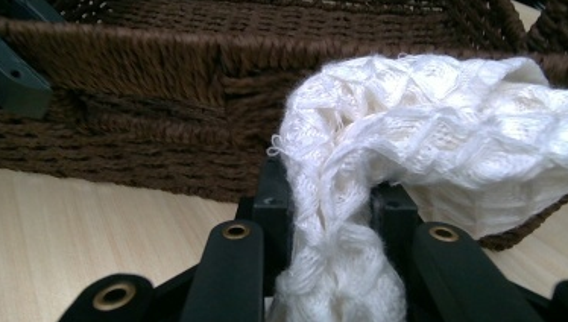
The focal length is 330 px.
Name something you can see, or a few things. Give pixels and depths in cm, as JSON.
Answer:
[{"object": "cloth", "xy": [436, 125], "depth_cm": 7.5}]

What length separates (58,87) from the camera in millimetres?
148

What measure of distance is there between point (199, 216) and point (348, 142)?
15.2 centimetres

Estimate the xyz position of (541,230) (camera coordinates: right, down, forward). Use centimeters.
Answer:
(15.2, 4.1, 19.2)

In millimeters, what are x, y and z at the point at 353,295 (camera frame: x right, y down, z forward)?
(14, 28, 69)

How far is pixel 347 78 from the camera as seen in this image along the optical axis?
83 mm

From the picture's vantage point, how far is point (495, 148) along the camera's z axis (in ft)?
0.24

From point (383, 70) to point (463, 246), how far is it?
0.04 m

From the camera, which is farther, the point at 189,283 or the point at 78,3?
the point at 78,3

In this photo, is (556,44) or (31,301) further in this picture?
(31,301)

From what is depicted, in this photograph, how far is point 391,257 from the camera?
2.93 inches

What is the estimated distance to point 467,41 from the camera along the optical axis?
0.904 ft

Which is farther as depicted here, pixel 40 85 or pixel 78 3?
pixel 78 3

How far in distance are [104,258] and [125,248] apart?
13mm

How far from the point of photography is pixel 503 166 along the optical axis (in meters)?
0.07

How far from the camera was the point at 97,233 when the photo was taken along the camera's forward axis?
205 mm

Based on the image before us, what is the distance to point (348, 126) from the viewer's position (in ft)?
0.27

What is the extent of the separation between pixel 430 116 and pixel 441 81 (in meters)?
0.01
